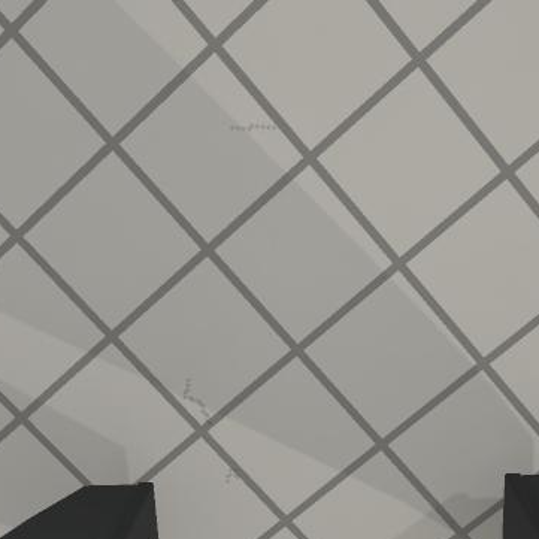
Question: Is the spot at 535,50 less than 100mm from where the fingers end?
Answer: yep

